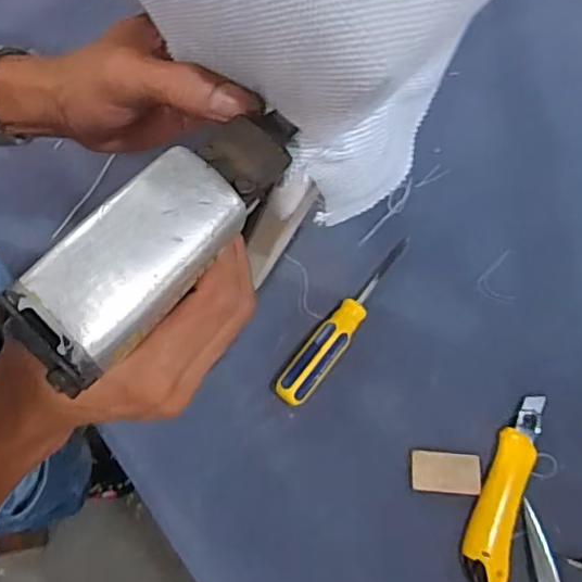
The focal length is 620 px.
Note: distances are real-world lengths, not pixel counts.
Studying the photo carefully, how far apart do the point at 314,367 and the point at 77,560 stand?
36.64 inches

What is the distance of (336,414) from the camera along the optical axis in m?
0.64

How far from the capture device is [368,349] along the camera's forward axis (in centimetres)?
63.2

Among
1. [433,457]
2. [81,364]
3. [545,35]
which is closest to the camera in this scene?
[81,364]

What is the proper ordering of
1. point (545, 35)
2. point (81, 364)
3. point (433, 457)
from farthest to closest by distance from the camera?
point (545, 35), point (433, 457), point (81, 364)

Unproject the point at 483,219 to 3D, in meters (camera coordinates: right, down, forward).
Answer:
(0.195, -0.079, 0.676)

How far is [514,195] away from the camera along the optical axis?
68.6 centimetres

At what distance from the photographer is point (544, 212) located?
69.0 cm

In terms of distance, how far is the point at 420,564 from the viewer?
0.62m

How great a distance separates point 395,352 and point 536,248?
0.19 m

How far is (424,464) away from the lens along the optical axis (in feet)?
2.02

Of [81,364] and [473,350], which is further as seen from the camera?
[473,350]

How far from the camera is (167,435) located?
0.63 metres

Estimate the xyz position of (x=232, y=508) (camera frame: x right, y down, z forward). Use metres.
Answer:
(-0.065, 0.218, 0.659)

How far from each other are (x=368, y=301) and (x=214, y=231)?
429 mm

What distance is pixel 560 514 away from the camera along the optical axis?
63.4 cm

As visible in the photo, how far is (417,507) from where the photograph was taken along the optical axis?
2.056 ft

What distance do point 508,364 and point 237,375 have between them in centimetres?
25.9

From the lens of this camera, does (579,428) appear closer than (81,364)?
No

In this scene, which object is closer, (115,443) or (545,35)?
(115,443)

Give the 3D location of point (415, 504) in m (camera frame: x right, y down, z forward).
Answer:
(0.109, 0.194, 0.628)

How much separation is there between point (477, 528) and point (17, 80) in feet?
1.75

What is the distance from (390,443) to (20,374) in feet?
1.44
